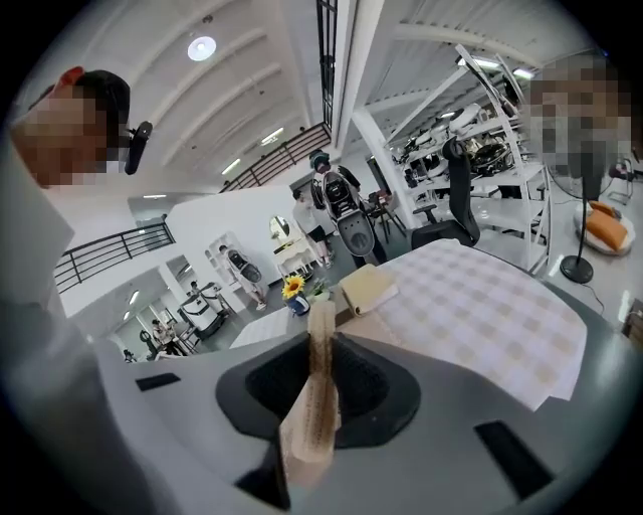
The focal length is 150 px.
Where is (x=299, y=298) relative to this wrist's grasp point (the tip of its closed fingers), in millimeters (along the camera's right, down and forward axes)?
(-74, 83, 404)

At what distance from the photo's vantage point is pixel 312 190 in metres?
1.530

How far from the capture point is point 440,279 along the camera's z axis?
397mm

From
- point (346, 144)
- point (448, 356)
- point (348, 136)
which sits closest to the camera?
point (448, 356)

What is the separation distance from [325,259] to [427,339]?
10.318 feet

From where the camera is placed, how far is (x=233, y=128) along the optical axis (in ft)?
12.964

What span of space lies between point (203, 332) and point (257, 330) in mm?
3677

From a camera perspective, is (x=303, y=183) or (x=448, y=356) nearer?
(x=448, y=356)

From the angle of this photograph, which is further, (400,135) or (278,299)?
(278,299)

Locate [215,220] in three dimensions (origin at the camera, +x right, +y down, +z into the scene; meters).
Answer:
(-2.613, -0.915, 3.189)

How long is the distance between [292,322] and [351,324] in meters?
0.217

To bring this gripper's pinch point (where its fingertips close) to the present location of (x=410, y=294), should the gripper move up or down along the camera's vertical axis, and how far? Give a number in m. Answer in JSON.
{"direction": "down", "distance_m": 0.055}

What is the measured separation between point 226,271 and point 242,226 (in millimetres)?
1152

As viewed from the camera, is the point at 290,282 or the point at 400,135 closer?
the point at 290,282

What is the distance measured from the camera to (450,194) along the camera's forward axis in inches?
40.33

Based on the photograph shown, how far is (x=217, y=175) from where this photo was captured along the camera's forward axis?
5.840 m

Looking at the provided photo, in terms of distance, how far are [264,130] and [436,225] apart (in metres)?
7.177

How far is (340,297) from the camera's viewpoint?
0.525 metres

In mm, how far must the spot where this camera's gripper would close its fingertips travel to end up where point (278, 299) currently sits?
3019

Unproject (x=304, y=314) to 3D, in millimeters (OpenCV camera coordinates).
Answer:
(-68, 204, 539)

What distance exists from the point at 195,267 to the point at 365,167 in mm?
6082

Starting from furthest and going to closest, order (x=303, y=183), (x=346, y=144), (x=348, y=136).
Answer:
(x=303, y=183)
(x=346, y=144)
(x=348, y=136)

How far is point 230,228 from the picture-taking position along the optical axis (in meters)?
3.265

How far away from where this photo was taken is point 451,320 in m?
0.272

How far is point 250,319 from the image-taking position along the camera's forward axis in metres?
2.710

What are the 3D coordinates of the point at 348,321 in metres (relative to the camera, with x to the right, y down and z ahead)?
(0.078, 0.199, 0.461)

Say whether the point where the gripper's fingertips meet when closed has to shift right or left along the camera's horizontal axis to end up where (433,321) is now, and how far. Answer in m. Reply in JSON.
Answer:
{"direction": "right", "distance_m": 0.266}
